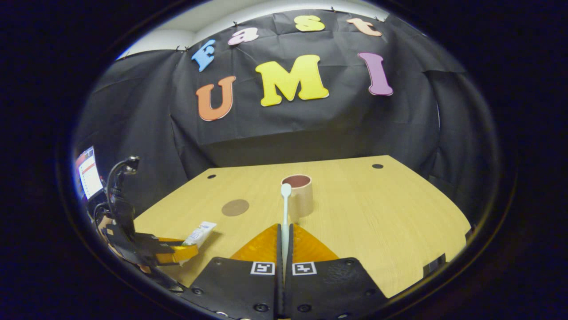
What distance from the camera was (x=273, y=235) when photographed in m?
0.113

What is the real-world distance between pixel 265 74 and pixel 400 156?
91.3 centimetres

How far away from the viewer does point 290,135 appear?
2.342 feet

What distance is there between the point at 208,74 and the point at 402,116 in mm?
1244

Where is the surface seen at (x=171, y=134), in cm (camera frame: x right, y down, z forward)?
(-84.3, -24.4, 77.5)

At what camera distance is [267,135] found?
737 mm

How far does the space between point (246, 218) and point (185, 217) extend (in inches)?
9.42

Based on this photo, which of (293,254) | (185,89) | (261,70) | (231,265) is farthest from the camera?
(185,89)

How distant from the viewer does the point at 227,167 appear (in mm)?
868

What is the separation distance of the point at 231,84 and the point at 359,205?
935mm

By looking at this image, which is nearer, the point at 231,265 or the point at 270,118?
the point at 231,265

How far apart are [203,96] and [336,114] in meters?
0.856

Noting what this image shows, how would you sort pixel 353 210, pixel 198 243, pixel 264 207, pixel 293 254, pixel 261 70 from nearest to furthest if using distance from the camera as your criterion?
pixel 293 254
pixel 198 243
pixel 353 210
pixel 264 207
pixel 261 70

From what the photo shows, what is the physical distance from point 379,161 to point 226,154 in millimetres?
850

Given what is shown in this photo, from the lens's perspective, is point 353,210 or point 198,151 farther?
point 198,151

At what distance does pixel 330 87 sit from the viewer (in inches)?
23.14

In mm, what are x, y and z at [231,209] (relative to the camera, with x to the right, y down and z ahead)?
(-169, 161, 403)

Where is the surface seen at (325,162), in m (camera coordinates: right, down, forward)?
(0.196, -0.012, 0.687)

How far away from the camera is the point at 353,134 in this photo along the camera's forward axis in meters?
0.643

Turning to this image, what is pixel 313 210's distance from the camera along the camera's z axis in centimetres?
35.3

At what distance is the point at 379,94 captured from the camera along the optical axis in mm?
508

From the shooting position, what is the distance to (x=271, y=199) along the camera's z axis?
436 millimetres

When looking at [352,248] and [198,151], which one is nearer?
[352,248]
